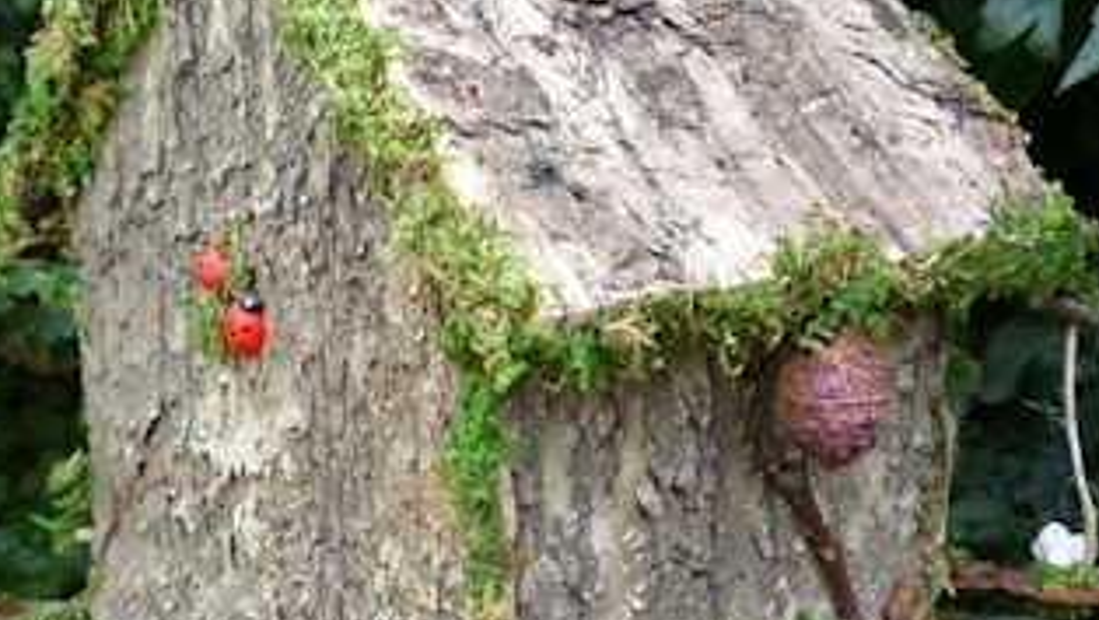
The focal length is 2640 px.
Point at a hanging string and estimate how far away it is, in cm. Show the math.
Position in the image: (1076, 450)
Opposite edges: (1065, 327), (1093, 562)
Apparent size = √((1093 − 1065)² + (562 − 327)²) = 237 px
True size ≈ 5.2 cm
Distance from the camera = focal length × true size / apparent size = 2640 × 5.2 / 237 = 57.9 cm
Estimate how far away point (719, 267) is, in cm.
49.8
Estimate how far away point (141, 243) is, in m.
0.604
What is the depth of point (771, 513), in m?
0.542
